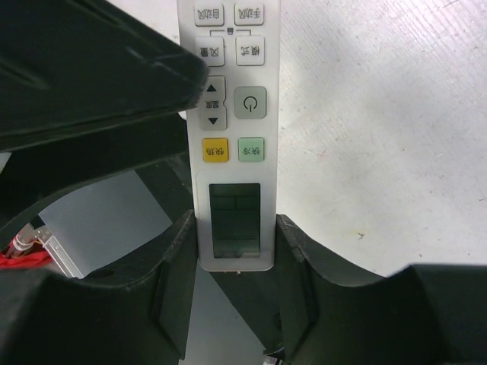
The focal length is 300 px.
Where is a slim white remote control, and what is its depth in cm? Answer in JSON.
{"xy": [232, 33], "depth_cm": 10.1}
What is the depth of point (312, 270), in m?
0.077
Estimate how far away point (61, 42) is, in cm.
6.6
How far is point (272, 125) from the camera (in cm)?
11.3
